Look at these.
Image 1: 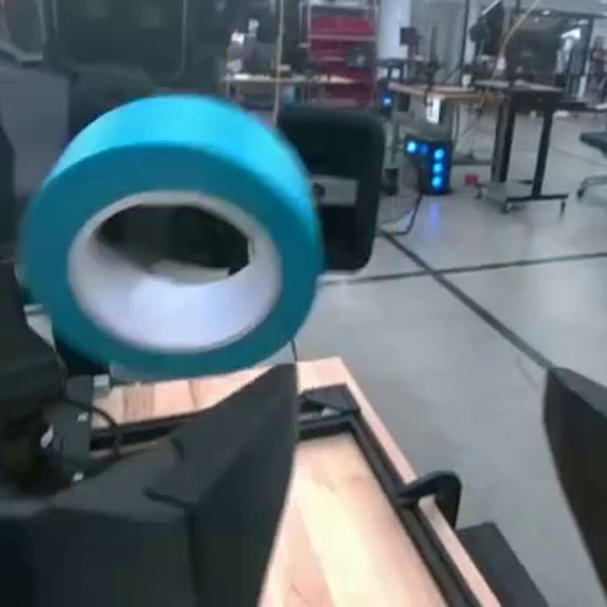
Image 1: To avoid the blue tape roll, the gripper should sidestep right.
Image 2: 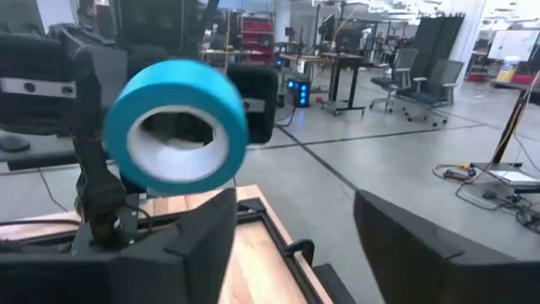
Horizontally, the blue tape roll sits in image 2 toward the left.
